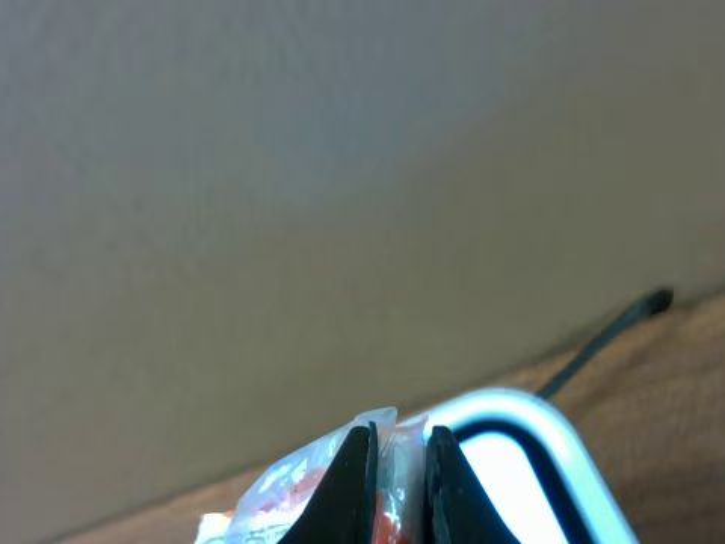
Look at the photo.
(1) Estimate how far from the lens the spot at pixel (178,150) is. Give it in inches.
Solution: It's 7.0 inches away.
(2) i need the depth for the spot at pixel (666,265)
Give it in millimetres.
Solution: Approximately 209 millimetres.
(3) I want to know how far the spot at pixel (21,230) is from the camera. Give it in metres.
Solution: Depth: 0.196 metres.
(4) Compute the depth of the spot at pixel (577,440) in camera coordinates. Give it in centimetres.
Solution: It's 12.3 centimetres away.
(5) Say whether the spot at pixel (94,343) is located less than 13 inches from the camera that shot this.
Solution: Yes
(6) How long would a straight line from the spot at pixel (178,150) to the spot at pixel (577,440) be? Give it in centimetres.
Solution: My estimate is 15.8 centimetres.
